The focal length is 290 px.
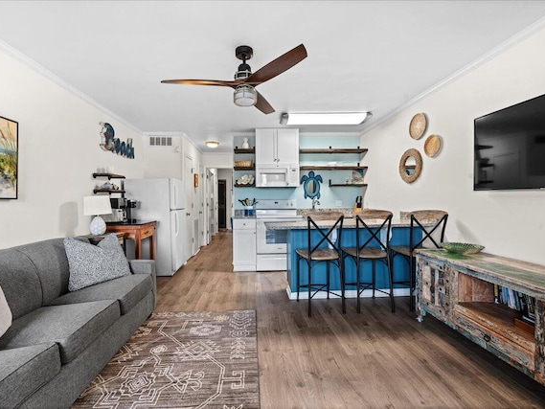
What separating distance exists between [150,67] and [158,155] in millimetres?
2949

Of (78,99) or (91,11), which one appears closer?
(91,11)

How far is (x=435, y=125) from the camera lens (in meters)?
3.51

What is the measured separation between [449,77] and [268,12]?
2.25m

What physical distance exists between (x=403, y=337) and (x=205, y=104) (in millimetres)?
3519

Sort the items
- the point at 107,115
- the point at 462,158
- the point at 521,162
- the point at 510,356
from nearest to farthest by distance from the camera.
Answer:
the point at 510,356
the point at 521,162
the point at 462,158
the point at 107,115

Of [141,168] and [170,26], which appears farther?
[141,168]

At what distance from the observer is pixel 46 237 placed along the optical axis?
2874mm

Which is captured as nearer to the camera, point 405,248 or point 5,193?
point 5,193

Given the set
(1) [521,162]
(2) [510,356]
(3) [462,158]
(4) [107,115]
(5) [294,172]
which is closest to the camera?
(2) [510,356]

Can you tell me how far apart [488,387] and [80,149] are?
176 inches

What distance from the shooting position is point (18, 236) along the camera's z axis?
252 centimetres

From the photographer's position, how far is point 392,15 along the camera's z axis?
210 cm

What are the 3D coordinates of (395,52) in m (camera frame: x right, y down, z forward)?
(1.10, -1.37, 2.65)

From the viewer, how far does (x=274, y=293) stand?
12.4 feet

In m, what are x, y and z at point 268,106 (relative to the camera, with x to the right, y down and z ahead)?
(-0.04, -1.02, 3.04)

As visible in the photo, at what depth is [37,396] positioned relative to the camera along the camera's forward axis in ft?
4.58

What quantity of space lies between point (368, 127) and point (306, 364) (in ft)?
14.5

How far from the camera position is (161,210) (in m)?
4.54

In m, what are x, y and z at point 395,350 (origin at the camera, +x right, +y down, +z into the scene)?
(0.99, 1.18, 2.37)

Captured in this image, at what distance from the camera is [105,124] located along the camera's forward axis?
4.05m

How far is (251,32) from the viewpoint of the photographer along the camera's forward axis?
224 cm

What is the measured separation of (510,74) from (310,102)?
2.11 m
